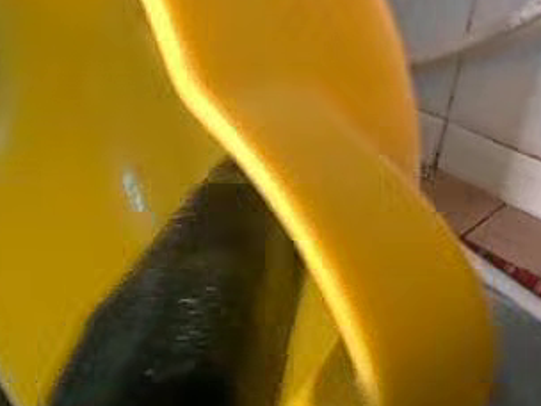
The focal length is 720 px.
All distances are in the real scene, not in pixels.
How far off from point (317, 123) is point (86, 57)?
0.116 m

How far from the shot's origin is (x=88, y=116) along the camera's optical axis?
0.185 metres

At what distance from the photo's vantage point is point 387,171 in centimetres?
7.4

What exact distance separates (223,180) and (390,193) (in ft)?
0.079

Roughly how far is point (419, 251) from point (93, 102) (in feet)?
0.427

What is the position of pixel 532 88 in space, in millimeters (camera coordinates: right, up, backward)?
(159, 69, -414)

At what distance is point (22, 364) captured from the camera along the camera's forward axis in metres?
0.178

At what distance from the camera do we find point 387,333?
2.60 inches

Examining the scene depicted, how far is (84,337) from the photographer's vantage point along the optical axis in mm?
69

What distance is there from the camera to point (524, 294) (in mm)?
370

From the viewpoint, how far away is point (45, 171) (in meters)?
0.192

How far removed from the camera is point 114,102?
18.1cm

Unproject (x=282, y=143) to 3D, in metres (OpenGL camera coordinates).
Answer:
(0.001, 0.006, -0.069)

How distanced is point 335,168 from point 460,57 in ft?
1.307

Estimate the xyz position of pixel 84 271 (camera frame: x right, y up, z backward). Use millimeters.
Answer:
(-45, -16, -188)

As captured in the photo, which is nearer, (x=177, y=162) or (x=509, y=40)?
(x=177, y=162)

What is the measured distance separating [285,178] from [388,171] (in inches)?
0.53

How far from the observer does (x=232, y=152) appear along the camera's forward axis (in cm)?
6.7
